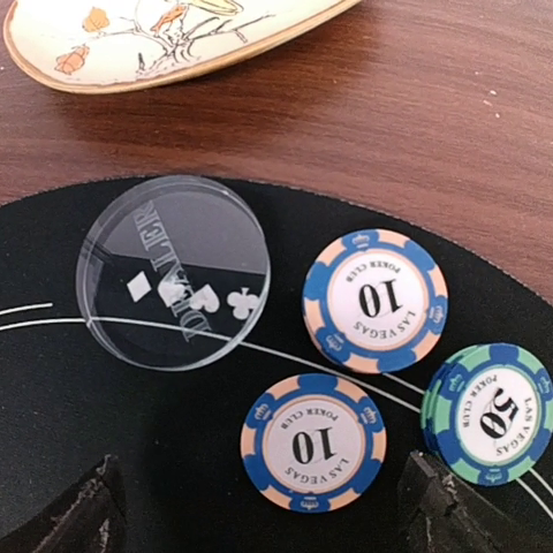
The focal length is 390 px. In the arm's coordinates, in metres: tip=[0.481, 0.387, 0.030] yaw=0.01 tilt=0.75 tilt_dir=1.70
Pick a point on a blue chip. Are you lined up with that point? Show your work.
Blue chip: pixel (375, 294)
Spot straight below the gripper: (267, 479)
Gap right in the picture ~ 0.030 m
Gap up in the picture ~ 0.049 m
Picture right, in the arm's axes = (cos(yaw), sin(yaw)) = (cos(0.01), sin(0.01)) = (1.000, 0.010)
Picture up, in the arm's axes = (-sin(yaw), cos(yaw)) = (-0.010, 1.000)
Move = gap right * picture right + gap up * picture up = 0.030 * (1.000, 0.010) + 0.049 * (-0.010, 1.000) = (0.030, 0.049) m
Target = tip + move = (0.481, 0.387) + (0.030, 0.049) = (0.511, 0.436) m
Distance to move = sqrt(0.030**2 + 0.049**2) = 0.057 m
Lined up (within 0.02 m)? 0.057 >= 0.02, so no
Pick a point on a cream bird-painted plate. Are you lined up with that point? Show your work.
Cream bird-painted plate: pixel (85, 46)
Spot straight below the gripper: (267, 479)
Gap right in the picture ~ -0.078 m
Gap up in the picture ~ 0.171 m
Picture right, in the arm's axes = (cos(yaw), sin(yaw)) = (cos(0.01), sin(0.01)) = (1.000, 0.010)
Picture up, in the arm's axes = (-sin(yaw), cos(yaw)) = (-0.010, 1.000)
Move = gap right * picture right + gap up * picture up = -0.078 * (1.000, 0.010) + 0.171 * (-0.010, 1.000) = (-0.080, 0.170) m
Target = tip + move = (0.481, 0.387) + (-0.080, 0.170) = (0.401, 0.557) m
Distance to move = sqrt((-0.080)**2 + 0.170**2) = 0.188 m
Lined up (within 0.02 m)? 0.188 >= 0.02, so no
